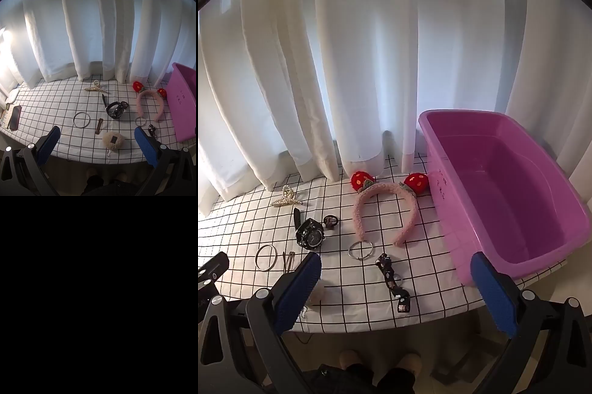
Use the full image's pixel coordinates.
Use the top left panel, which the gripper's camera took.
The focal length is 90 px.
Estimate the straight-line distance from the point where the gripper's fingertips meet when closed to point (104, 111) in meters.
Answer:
0.262

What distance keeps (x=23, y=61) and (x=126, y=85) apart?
0.596 meters

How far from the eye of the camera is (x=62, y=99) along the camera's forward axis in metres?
0.439

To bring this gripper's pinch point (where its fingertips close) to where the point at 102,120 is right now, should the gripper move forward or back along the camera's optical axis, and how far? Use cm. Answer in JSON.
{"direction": "forward", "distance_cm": 23.4}

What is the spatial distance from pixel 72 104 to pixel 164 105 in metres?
0.461

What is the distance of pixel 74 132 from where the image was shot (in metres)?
0.341

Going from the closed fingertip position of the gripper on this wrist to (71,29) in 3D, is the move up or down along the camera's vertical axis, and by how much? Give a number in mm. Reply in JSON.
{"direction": "up", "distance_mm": 288}

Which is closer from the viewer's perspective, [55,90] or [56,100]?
[56,100]

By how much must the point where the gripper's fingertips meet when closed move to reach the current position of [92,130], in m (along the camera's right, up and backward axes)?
(-0.021, -0.086, -0.215)

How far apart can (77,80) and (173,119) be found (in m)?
0.545

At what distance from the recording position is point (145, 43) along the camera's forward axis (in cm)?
27.1

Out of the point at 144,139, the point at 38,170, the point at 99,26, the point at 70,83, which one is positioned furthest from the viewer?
the point at 70,83

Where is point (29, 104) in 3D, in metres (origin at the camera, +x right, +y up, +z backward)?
(-0.407, -0.036, -0.438)

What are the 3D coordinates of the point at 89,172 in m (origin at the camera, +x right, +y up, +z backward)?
(-0.088, -0.783, -0.736)

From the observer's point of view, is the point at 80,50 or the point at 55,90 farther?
the point at 55,90

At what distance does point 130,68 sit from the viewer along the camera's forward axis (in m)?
0.422

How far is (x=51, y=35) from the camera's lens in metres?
0.307

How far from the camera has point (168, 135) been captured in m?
0.293

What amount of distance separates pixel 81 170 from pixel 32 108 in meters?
0.882

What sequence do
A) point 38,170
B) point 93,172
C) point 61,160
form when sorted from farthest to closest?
point 61,160
point 93,172
point 38,170

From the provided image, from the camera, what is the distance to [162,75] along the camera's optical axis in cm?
37.0

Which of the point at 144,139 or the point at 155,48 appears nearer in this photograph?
the point at 144,139

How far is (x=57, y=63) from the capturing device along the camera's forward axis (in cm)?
43.5

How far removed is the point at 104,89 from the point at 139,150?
32.1cm

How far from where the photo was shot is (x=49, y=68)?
0.433 metres

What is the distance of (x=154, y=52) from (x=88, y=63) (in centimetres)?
32.1

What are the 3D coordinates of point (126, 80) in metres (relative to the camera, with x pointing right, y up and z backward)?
(0.157, 0.098, -0.482)
